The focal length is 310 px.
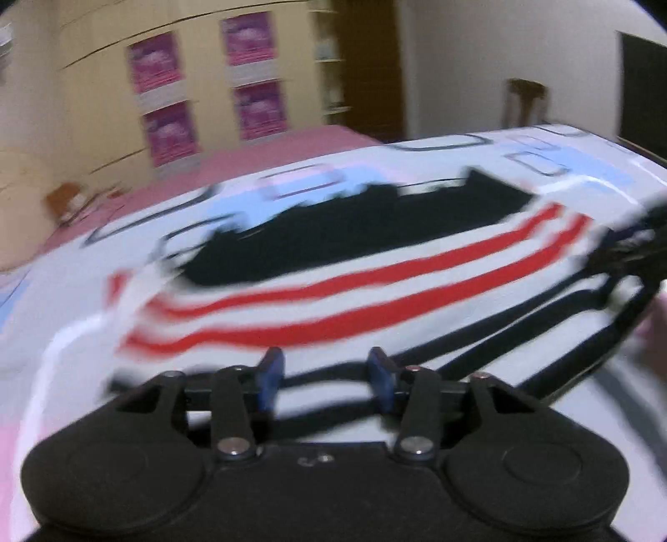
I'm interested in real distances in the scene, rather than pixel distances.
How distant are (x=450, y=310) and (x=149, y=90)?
100.64 inches

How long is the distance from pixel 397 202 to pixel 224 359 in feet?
0.814

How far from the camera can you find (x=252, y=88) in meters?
2.039

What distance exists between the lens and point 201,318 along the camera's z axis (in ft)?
0.640

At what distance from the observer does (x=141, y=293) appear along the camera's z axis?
222mm

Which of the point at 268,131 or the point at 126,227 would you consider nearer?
the point at 126,227

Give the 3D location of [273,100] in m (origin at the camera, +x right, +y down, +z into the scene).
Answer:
(-0.442, -1.475, 2.163)

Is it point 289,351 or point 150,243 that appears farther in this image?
point 150,243

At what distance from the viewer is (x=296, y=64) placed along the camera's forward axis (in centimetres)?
205.1

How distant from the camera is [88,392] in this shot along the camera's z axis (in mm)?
160

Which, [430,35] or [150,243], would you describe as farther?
[430,35]

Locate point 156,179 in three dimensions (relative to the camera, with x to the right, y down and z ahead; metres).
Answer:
(-1.378, -0.830, 2.107)

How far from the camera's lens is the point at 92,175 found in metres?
1.826

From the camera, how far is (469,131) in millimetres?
2472

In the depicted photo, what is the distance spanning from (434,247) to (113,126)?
2565mm

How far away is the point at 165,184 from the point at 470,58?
8.844 feet

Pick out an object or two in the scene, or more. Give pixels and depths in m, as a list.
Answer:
- patterned bed cover (75, 333): 0.213 m
- wooden chair (525, 99): 1.718 m
- pink bed (259, 158): 1.521 m
- small white sweater (375, 300): 0.193 m
- yellow wardrobe (200, 84): 1.855 m

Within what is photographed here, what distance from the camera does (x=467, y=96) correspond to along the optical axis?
7.473 feet
